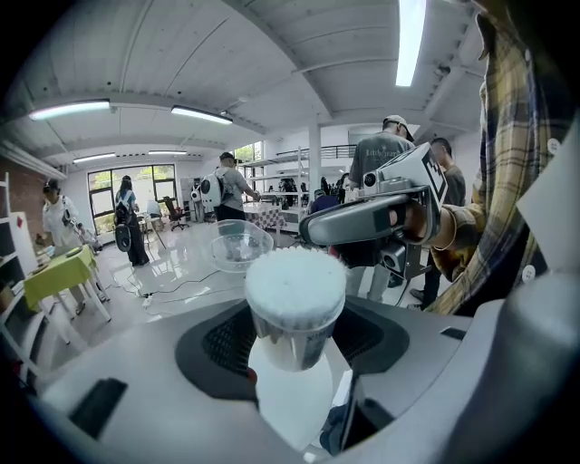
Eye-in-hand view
the surface at (179, 310) z-depth ... 1.07m
camera-to-surface at (237, 112) distance ... 2.32m
distance from camera to the surface at (279, 106) ... 2.23m
